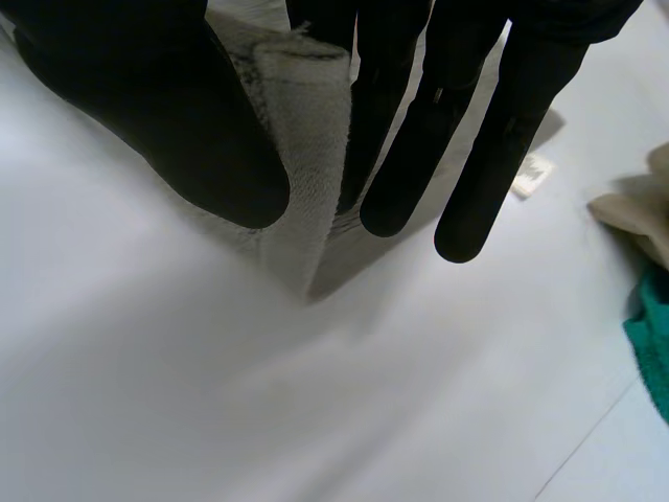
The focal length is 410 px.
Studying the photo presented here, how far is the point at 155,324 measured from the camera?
0.18 metres

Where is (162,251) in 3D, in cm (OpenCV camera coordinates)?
(-7.8, 0.2, 18.9)

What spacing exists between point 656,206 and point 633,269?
0.160 ft

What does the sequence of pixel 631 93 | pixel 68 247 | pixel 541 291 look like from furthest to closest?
pixel 631 93, pixel 541 291, pixel 68 247

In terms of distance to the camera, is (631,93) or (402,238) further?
(631,93)

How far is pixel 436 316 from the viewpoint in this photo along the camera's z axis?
0.23 meters

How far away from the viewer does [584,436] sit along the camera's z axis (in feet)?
0.81

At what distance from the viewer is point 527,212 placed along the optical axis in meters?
0.28

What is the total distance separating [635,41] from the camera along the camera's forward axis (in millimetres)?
449

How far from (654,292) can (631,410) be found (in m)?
0.09

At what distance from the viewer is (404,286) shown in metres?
0.23

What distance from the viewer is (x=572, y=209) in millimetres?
304

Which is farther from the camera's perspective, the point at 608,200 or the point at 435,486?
the point at 608,200

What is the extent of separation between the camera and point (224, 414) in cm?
18.0

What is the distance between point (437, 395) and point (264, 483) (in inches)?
3.83

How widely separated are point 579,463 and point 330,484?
6.16 inches

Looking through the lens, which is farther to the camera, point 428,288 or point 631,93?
point 631,93

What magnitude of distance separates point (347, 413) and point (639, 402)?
209 millimetres

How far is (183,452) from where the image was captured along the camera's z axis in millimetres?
170

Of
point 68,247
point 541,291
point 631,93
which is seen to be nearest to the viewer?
point 68,247

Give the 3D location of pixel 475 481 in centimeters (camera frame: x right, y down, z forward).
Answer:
(7.5, 12.2, 21.2)

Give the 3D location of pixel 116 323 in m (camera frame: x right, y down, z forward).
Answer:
(-0.092, 0.033, 0.176)

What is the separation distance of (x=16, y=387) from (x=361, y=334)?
0.15 meters
